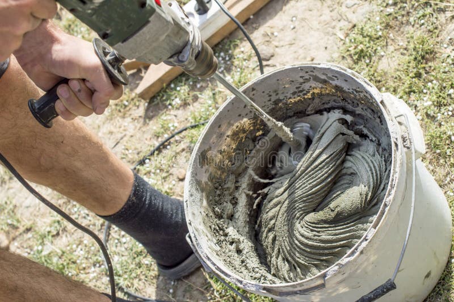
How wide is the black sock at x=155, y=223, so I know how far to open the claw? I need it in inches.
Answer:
4 inches
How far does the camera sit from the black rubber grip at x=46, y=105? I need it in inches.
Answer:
34 inches
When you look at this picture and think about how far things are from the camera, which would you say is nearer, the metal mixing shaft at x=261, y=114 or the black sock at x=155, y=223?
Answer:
The metal mixing shaft
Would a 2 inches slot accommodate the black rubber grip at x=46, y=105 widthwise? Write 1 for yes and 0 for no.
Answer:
1
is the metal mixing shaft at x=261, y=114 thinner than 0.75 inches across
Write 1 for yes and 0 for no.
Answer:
1
